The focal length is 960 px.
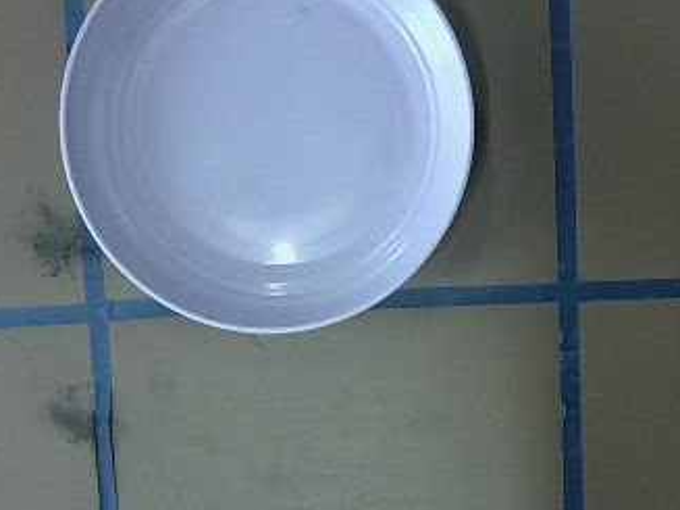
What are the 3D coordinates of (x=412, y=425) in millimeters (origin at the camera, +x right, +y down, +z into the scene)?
(37, 87, 487)

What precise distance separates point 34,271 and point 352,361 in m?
0.17

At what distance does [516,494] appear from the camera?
482 millimetres

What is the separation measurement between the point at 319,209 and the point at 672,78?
185 millimetres

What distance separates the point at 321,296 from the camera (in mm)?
474

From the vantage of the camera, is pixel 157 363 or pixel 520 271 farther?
pixel 157 363

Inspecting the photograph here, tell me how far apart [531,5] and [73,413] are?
311mm

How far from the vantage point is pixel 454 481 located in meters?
0.49

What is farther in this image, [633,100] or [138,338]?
[138,338]

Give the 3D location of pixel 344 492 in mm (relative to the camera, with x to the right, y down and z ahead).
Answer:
(2, 122, 495)

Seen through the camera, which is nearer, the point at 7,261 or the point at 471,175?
the point at 471,175

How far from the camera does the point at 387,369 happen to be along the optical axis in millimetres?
486

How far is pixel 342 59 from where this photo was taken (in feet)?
1.55

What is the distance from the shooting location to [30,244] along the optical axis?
1.667 ft

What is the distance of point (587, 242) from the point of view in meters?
0.47

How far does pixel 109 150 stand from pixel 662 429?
12.09 inches

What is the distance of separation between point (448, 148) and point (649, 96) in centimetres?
10.2

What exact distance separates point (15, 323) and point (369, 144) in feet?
0.67

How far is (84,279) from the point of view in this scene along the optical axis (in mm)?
506

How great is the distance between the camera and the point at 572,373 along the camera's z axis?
47.3 centimetres

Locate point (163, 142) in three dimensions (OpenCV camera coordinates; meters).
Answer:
(-0.087, -0.056, 0.490)
